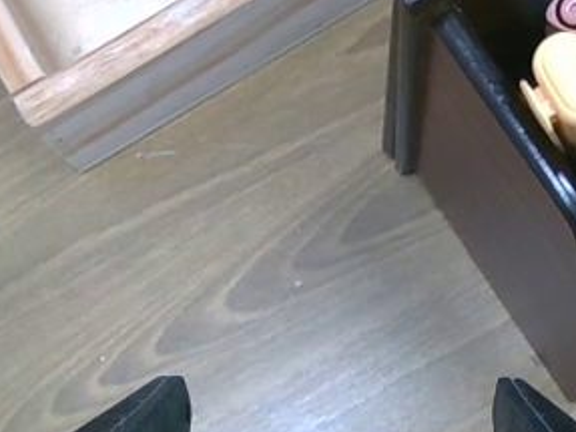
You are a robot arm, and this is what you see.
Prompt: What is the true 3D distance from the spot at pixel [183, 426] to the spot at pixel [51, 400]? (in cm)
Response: 21.5 cm

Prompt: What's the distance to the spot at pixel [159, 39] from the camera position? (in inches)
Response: 12.8 in

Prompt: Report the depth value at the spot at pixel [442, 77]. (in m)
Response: 0.236 m

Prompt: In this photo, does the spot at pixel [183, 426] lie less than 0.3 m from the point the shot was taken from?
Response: Yes

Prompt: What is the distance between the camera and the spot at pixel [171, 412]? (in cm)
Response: 13.7 cm

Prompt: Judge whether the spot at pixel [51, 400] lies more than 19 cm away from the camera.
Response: Yes

